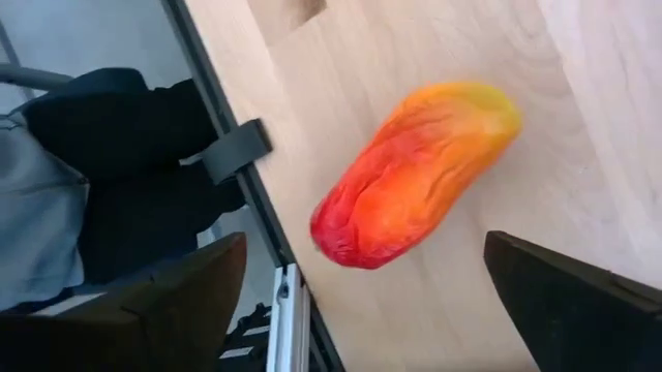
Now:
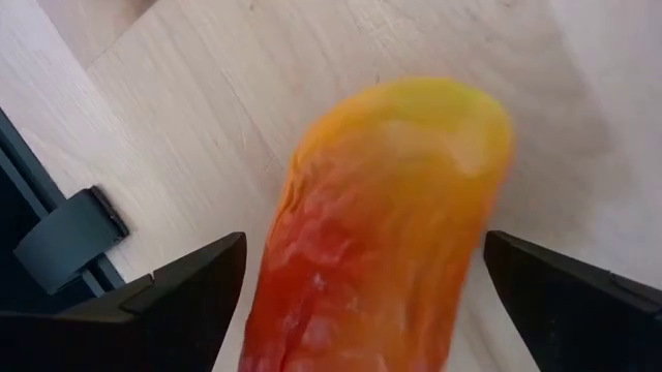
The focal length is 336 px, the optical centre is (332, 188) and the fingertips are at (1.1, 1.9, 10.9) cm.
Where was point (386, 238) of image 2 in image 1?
[436, 150]
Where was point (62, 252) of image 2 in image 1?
[228, 158]
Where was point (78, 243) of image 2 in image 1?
[239, 153]
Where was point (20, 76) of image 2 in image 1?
[229, 49]
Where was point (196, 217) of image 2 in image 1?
[316, 144]
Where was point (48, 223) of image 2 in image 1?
[222, 141]
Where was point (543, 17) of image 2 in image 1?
[550, 47]
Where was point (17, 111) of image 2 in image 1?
[221, 68]
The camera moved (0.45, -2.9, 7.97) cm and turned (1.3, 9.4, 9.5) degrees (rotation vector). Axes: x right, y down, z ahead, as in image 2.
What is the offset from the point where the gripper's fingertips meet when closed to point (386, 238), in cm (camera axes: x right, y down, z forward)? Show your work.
Match in image 1: (436, 150)
Lens distortion: small
Corrected for the turn = (436, 150) rotated by (-1.3, -9.4, -9.5) degrees = (371, 147)
Shift in y = 147 - 238 = -91 px
Pixels from centre = 147 - 188 = -41 px
Depth = (focal length × move down - pixels from centre × move ahead) / shift = (336 × (-2.9) - (-41) × 7.97) / (-91) = (-974.4 - (-326.77)) / (-91) = -647.63 / (-91) = 7.1 cm
Right of the camera = (x - centre x) × depth / focal length = (386 - 332) × 7.1 / 336 = 1.1 cm
Down from the camera = (y - centre y) × depth / focal length = (238 - 188) × 7.1 / 336 = 1.1 cm
Offset = (right, down, depth) - fingertips = (1.1, 1.1, 7.1) - (1.1, 1.9, 10.9) = (0.0, -0.8, -3.8) cm
Is that point where the fingertips would close? no
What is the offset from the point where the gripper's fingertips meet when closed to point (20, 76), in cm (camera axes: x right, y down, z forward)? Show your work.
Match in image 1: (229, 49)
Lens distortion: small
Corrected for the turn = (229, 49) rotated by (-1.3, -9.4, -9.5) degrees = (143, 73)
Shift in x = 143 - 20 = 123 px
Pixels from centre = 143 - 332 = -189 px
Depth = (focal length × move right - pixels from centre × move ahead) / shift = (336 × 0.45 - (-189) × 7.97) / 123 = (151.2 - (-1506.33)) / 123 = 1657.53 / 123 = 13.5 cm
Right of the camera ≈ -12.7 cm
Down from the camera ≈ -4.5 cm
Offset = (right, down, depth) - fingertips = (-12.7, -4.5, 13.5) - (1.1, 1.9, 10.9) = (-13.8, -6.4, 2.6) cm
Is that point where the fingertips would close? no
